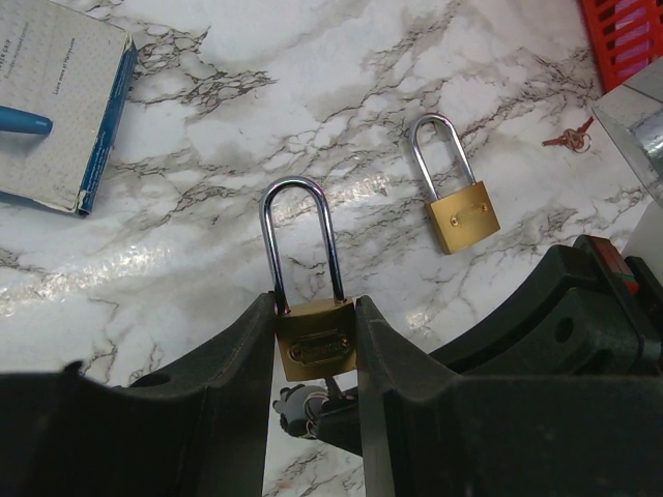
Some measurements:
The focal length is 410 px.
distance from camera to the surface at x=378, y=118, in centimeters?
32.7 cm
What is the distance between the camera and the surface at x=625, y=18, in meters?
0.370 m
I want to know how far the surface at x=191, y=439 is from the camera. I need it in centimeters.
5.5 cm
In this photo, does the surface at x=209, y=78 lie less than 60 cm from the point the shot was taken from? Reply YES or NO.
YES
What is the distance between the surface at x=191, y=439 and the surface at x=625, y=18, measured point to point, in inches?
19.3 in
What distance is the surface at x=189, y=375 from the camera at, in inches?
3.0 in
